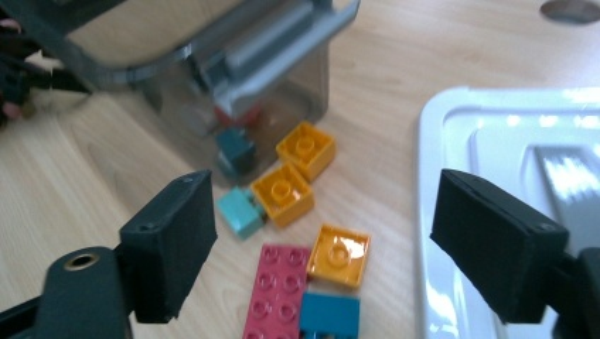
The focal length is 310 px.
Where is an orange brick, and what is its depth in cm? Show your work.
Position in the image: (341, 254)
Edge pixels: (312, 247), (364, 263)
Apparent span = √((364 - 312)² + (263 - 247)²) = 54 px
Actual span ≈ 3.2 cm
Distance from the camera = focal length × actual span / apparent span = 310 × 3.2 / 54 = 18.4 cm
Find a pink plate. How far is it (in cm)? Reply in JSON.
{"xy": [275, 290], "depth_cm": 18.0}
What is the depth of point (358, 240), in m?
0.189
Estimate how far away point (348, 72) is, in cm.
29.4
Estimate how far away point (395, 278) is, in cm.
18.2
